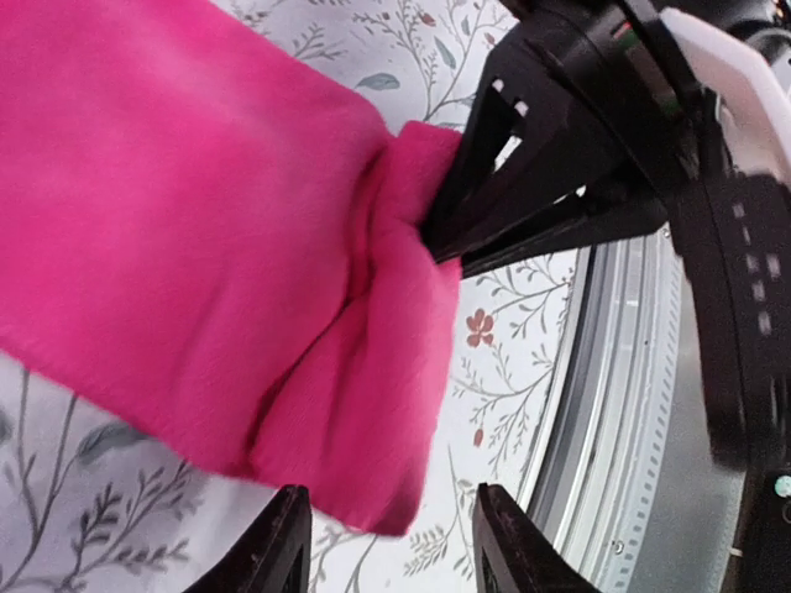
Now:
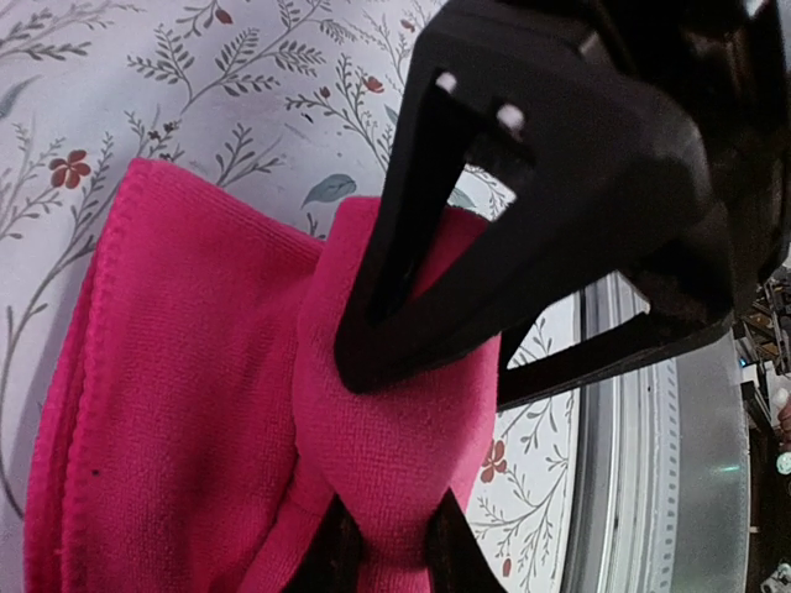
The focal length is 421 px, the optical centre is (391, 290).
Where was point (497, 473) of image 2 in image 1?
[483, 343]
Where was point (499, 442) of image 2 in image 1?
[489, 317]
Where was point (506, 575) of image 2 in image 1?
[476, 444]
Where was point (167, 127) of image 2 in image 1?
[259, 14]
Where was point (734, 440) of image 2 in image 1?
hidden
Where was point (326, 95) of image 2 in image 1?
[387, 18]
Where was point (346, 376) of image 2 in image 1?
moved
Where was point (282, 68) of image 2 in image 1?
out of view
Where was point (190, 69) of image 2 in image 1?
out of view
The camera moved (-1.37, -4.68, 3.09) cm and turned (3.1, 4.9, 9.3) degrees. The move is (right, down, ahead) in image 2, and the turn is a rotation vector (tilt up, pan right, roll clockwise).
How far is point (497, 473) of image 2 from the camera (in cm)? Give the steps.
Match in image 1: (483, 343)
Lens distortion: too large to triangulate
Estimated depth ≈ 15.8 cm
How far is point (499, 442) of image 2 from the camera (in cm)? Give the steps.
Match in image 1: (489, 317)
Lens distortion: too large to triangulate
Estimated depth ≈ 16.4 cm
